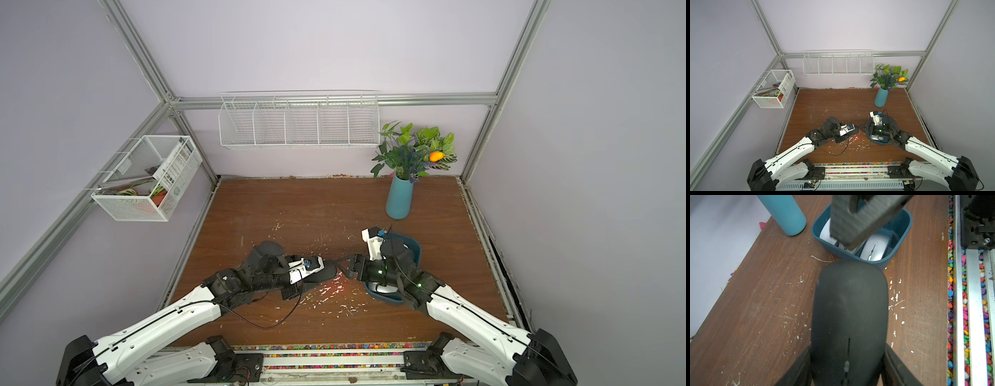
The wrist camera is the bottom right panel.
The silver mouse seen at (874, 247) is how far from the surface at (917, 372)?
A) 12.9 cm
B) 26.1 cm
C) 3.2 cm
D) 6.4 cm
B)
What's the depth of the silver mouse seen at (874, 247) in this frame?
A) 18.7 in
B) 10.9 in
B)
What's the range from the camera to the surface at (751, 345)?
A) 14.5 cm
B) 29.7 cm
B)
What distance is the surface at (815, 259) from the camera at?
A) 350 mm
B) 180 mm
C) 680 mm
A)
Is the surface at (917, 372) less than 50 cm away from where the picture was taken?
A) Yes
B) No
A)
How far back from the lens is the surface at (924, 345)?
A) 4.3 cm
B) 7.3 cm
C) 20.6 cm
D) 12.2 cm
C)
